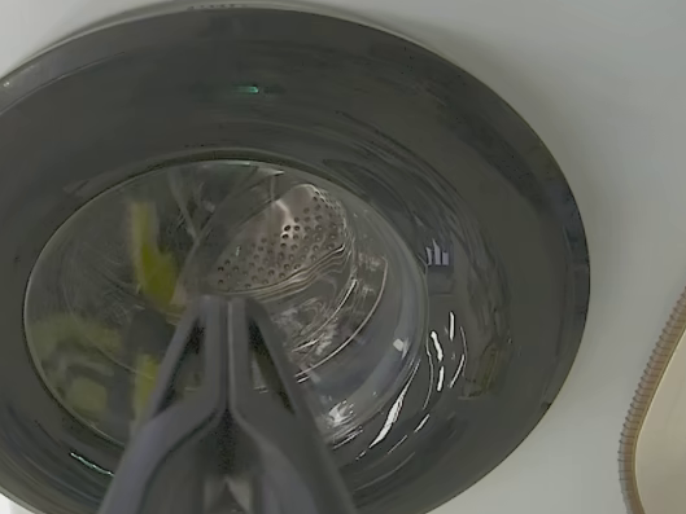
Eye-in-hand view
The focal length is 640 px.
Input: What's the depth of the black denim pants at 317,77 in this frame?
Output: The camera can't see the black denim pants from here.
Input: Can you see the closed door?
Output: yes
